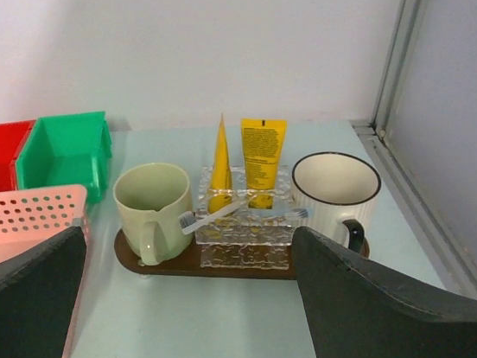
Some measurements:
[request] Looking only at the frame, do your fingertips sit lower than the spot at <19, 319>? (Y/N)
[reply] N
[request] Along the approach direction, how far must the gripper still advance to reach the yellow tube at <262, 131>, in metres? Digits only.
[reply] 0.205
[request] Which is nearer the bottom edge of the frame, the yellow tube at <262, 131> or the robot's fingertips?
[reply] the robot's fingertips
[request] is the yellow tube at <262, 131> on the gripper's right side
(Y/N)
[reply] Y
